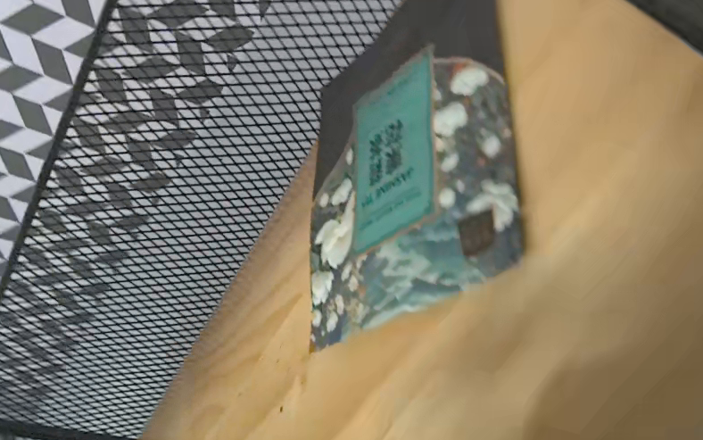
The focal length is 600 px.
From the viewpoint of this photo, the teal patterned tea bag @ column 422, row 193 is 15.3 centimetres away.
The camera sees the spot at column 451, row 85 at a depth of 15.8 centimetres.
The spot at column 451, row 85 lies at a distance from the spot at column 438, row 134 of about 1.4 centimetres.
The depth of the spot at column 389, row 241 is 15.8 centimetres.
The photo places the spot at column 339, row 140 at a depth of 19.9 centimetres.
The spot at column 533, row 64 sits 14.1 centimetres from the camera.
Looking through the camera, the spot at column 514, row 199 is about 13.4 centimetres away.
The range from the camera to the spot at column 317, row 238 is 19.8 centimetres.
